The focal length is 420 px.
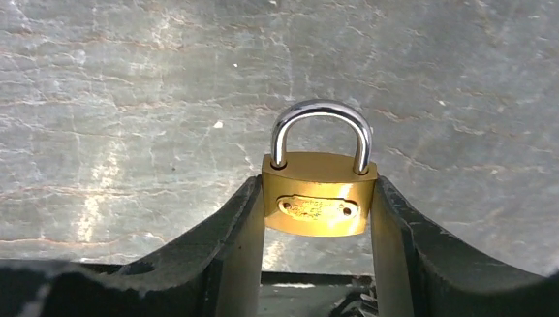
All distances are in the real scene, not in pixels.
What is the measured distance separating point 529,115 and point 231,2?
255mm

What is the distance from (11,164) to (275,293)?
0.23m

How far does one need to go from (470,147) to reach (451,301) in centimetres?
29.7

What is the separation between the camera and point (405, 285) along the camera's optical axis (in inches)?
3.06

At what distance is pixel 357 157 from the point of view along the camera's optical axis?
14.1 centimetres

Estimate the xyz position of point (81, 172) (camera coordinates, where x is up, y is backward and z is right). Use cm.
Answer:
(-0.7, -22.8, -10.1)

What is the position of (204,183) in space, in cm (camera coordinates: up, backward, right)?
(-1.5, -26.0, -4.4)

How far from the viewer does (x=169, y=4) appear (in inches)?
7.10

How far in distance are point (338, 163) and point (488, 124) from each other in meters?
0.21

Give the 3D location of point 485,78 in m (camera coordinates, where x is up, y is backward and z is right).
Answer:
(0.054, -0.267, 0.139)

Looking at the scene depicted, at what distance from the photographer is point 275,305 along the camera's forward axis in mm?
386

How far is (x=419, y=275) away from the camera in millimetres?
70

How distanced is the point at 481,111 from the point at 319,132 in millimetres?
128

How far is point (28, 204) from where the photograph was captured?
23.3 centimetres

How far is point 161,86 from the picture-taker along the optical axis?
20.7cm

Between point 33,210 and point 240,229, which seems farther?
point 33,210

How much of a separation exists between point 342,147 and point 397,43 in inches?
3.08

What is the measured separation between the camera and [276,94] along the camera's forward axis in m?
0.23

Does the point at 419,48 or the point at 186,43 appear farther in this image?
the point at 419,48

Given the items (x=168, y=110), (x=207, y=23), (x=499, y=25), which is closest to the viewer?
(x=207, y=23)

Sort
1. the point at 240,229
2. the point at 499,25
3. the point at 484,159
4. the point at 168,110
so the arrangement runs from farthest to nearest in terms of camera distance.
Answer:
1. the point at 484,159
2. the point at 499,25
3. the point at 168,110
4. the point at 240,229

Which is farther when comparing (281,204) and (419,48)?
(419,48)

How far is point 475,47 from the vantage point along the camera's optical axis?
0.805ft
